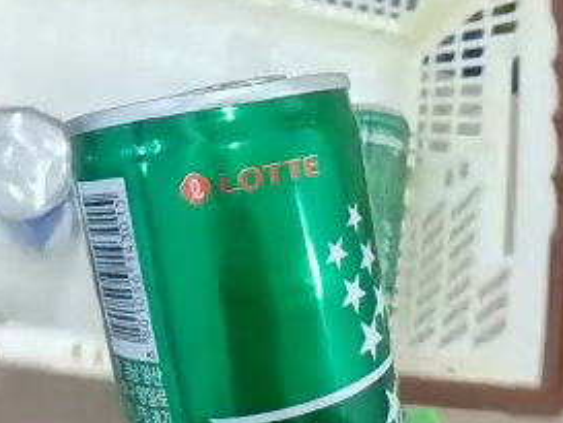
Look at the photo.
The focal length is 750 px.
[request] Which one is less deep in the scene, the point at <157, 380> or the Shopping basket at <500, 128>?
Options: the Shopping basket at <500, 128> | the point at <157, 380>
[reply] the point at <157, 380>
[request] How far is the point at <300, 192> from the Shopping basket at <500, 128>?
Options: 0.573 meters | 0.286 meters | 0.202 meters | 0.405 meters
[reply] 0.286 meters
[request] How far away does the point at <300, 192> sit from the point where this was shot?
Options: 0.108 meters | 0.176 meters | 0.289 meters | 0.066 meters
[reply] 0.108 meters
[request] Could you estimate how far the point at <75, 347> is from the camera?
Options: 0.413 meters | 0.247 meters
[reply] 0.247 meters
[request] Is the point at <11, 232> nearer the camera than the point at <93, 178>, or is it the reverse?
Options: the point at <11, 232> | the point at <93, 178>
[reply] the point at <93, 178>
[request] How much distance separates the camera from the point at <345, 405>?
Options: 0.112 meters | 0.292 meters | 0.181 meters | 0.069 meters
[reply] 0.112 meters
[request] how far away is the point at <166, 368> from the camera in this shot
Options: 0.110 meters | 0.032 meters | 0.060 meters | 0.017 meters
[reply] 0.110 meters
